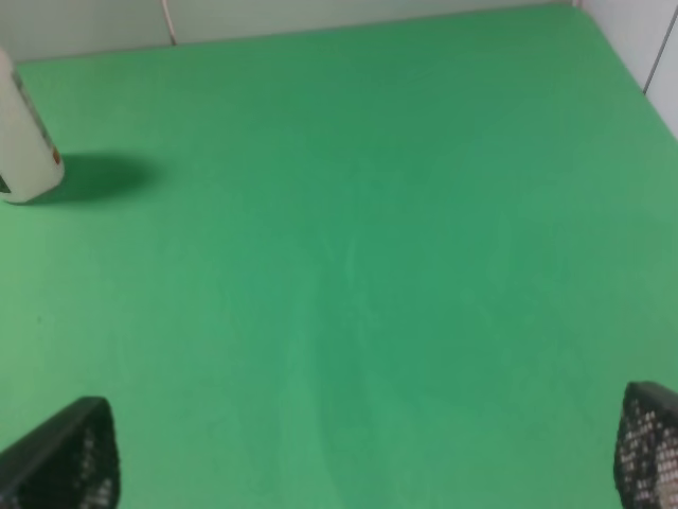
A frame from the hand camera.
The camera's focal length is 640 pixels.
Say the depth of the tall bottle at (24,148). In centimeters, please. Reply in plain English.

The estimated depth of the tall bottle at (24,148) from the camera is 45.3 centimeters.

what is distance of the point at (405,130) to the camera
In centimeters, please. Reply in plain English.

The distance between the lens and the point at (405,130) is 53.7 centimeters.

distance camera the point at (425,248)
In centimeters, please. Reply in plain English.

The point at (425,248) is at a depth of 45.0 centimeters.

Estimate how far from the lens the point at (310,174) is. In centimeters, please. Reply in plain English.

The depth of the point at (310,174) is 50.6 centimeters.

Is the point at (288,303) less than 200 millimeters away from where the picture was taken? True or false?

false

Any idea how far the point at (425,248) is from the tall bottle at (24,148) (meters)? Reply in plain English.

A straight line from the point at (425,248) to the tall bottle at (24,148) would be 0.290 meters long.

